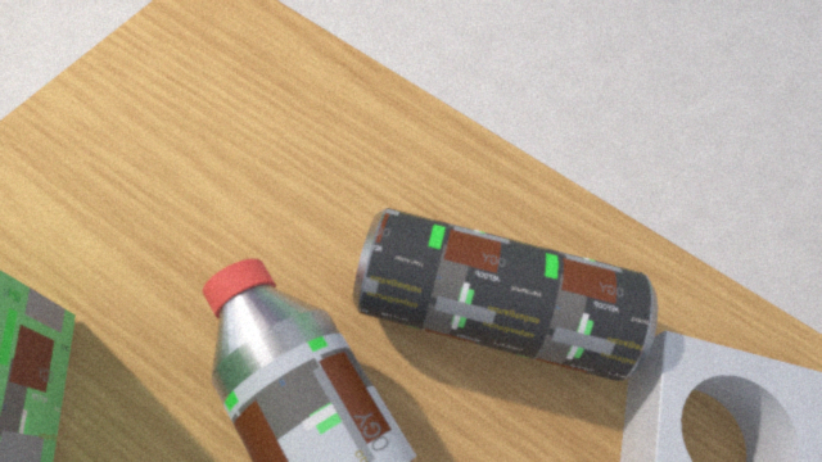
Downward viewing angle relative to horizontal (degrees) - 66 degrees
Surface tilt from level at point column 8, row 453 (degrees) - 90 degrees
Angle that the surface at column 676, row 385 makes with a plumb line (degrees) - 90 degrees
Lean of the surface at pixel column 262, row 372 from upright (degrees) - 75 degrees
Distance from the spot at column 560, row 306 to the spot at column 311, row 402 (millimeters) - 112 mm
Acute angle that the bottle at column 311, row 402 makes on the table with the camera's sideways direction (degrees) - 57 degrees
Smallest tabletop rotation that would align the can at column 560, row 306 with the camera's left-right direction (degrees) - 14 degrees
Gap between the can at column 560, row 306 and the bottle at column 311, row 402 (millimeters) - 13 mm
